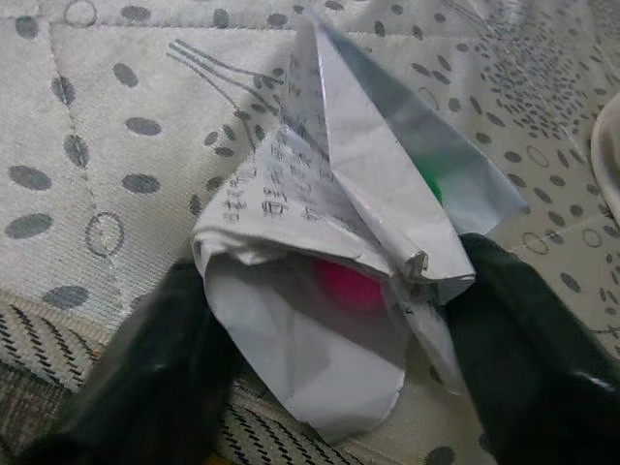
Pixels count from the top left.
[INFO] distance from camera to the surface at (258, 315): 7.4 cm
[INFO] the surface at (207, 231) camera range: 7.3 cm
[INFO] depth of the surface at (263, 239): 7.1 cm
